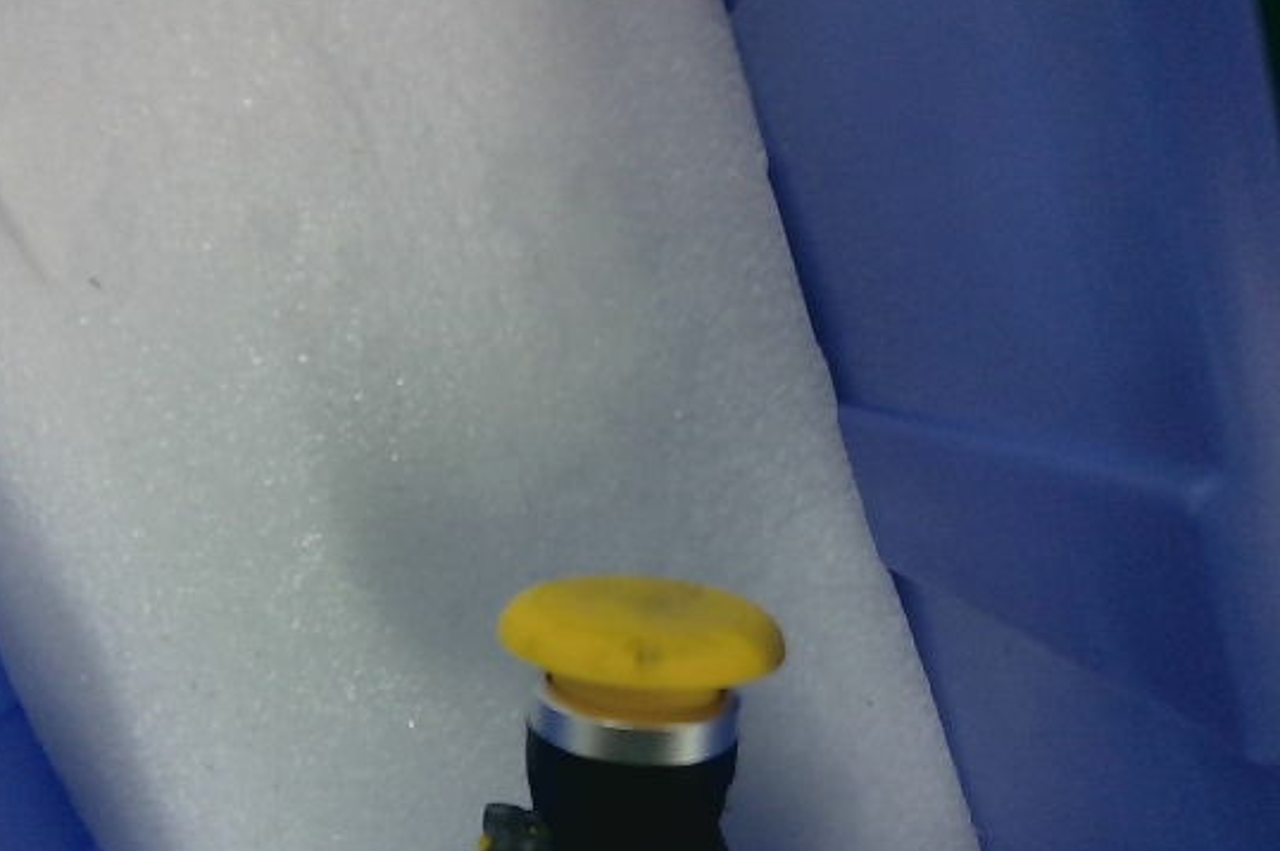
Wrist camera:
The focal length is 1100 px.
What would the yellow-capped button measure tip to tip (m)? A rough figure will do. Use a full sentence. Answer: Measured end to end, the yellow-capped button is approximately 0.04 metres.
